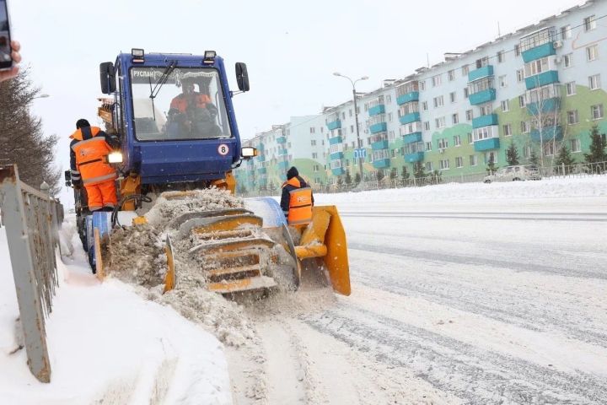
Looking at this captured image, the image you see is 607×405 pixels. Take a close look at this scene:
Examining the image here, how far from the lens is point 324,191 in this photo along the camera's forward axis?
51125 millimetres

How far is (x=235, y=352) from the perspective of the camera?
3574 mm

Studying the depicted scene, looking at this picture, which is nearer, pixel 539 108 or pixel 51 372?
pixel 51 372

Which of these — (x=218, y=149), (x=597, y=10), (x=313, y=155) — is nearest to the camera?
(x=218, y=149)

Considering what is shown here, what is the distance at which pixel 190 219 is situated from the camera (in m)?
4.61

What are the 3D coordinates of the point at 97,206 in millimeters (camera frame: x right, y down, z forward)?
(-2573, 47, 6270)

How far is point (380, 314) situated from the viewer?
4555 mm

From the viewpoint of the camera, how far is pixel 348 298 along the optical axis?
523 cm

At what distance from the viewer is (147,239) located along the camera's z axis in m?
4.76

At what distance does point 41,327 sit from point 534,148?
1627 inches

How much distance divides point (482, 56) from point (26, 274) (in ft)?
149

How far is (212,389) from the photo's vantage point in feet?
8.57

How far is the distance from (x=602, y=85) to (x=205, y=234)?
37073mm

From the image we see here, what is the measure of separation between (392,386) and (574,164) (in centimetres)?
3211

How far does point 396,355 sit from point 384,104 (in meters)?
55.4

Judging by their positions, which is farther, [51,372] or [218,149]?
[218,149]

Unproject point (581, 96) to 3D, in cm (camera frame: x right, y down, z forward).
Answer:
(1956, -745, 3538)

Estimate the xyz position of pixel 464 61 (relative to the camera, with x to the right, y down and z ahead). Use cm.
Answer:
(1435, -1255, 4466)

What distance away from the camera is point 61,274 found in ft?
15.9

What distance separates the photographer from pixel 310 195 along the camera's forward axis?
7023mm

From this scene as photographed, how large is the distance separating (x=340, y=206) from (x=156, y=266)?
2149 cm

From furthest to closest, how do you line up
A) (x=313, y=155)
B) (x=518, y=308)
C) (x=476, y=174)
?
(x=313, y=155) > (x=476, y=174) > (x=518, y=308)

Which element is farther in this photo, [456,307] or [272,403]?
[456,307]
